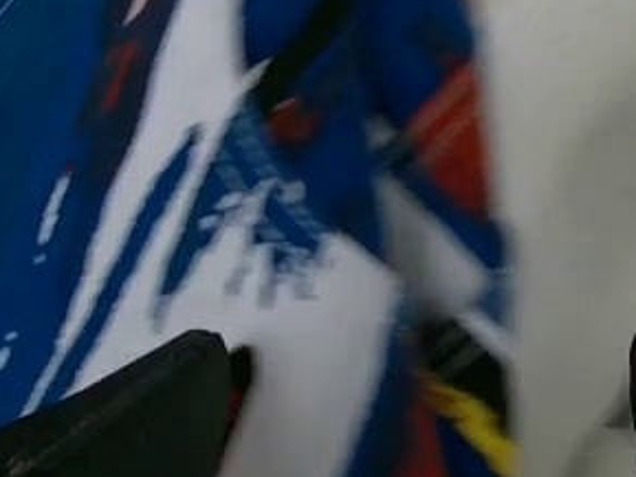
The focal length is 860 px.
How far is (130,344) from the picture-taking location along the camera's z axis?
0.680 ft

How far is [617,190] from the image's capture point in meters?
0.231

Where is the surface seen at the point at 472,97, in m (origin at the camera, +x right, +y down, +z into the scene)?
(0.041, -0.038, 0.228)

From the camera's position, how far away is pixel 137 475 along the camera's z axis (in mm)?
113

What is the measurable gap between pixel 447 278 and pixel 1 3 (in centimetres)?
12.9

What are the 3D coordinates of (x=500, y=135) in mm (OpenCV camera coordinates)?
(50, -28, 231)

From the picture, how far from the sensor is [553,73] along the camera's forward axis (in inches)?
9.00

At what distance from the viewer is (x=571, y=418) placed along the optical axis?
238mm

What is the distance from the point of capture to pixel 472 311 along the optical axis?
23.5 cm

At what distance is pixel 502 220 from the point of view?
0.766 feet

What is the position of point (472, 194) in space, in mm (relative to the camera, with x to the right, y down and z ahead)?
(42, -12, 230)

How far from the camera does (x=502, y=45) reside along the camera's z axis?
0.750ft

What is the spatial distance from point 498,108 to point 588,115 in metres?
0.025

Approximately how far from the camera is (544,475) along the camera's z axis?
9.44 inches
